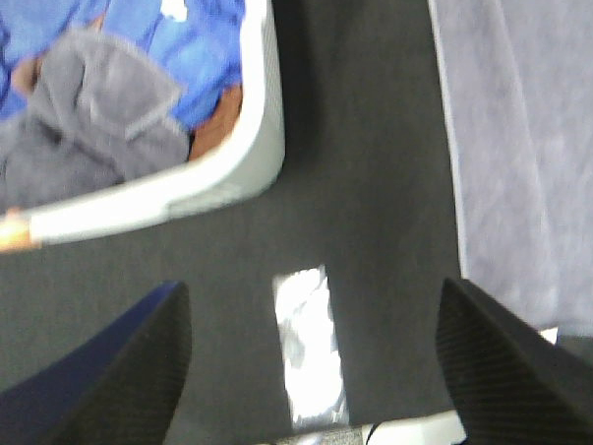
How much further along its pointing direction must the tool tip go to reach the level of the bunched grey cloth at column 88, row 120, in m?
About 0.247 m.
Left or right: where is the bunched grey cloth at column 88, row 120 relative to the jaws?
Left.
